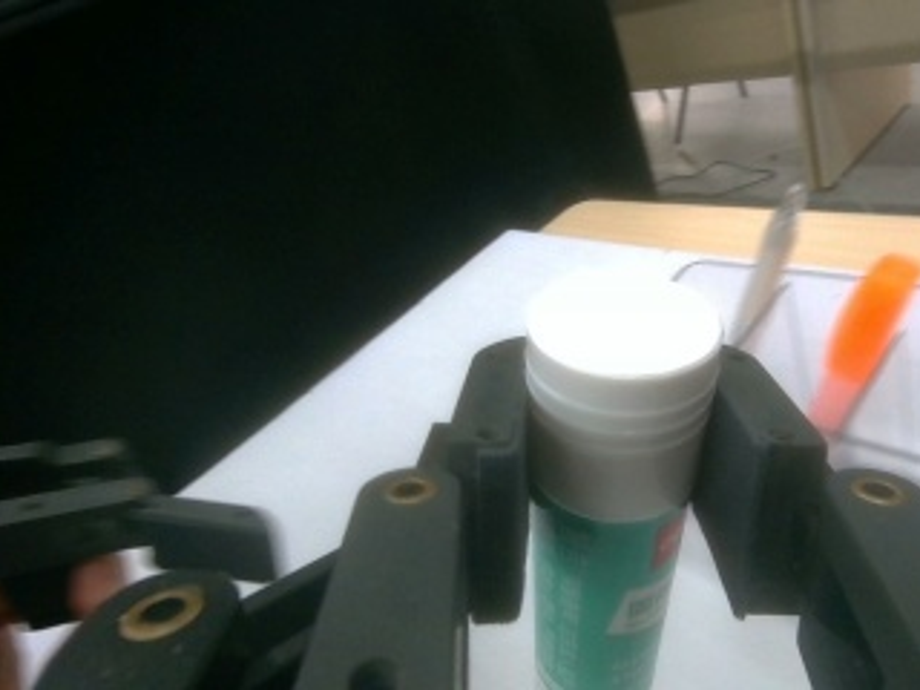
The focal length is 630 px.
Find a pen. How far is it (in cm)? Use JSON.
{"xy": [780, 228], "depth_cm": 22.8}
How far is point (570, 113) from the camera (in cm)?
122.7
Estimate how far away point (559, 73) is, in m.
1.192
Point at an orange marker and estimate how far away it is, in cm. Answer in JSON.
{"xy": [866, 326], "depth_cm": 20.3}
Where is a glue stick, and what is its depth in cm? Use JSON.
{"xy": [625, 329], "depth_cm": 8.5}
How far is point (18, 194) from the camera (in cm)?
67.5
